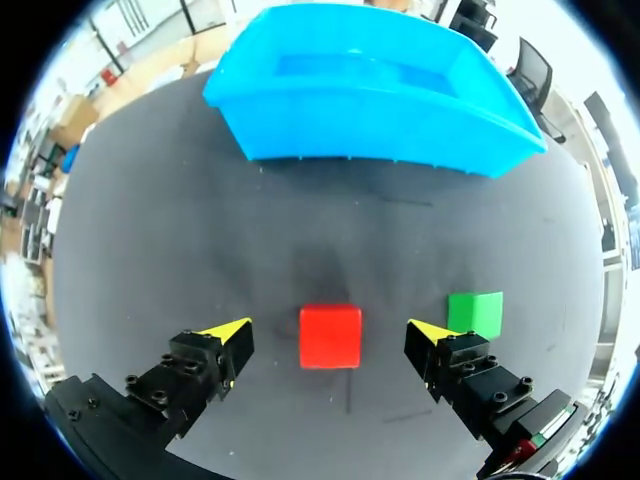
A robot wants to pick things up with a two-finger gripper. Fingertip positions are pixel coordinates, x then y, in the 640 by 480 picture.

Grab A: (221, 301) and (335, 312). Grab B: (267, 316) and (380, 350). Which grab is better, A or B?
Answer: B

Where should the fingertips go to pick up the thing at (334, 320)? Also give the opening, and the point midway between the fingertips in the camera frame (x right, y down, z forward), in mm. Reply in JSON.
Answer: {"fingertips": [[282, 328], [372, 329]], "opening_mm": 52, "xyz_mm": [-1, 49, 114]}

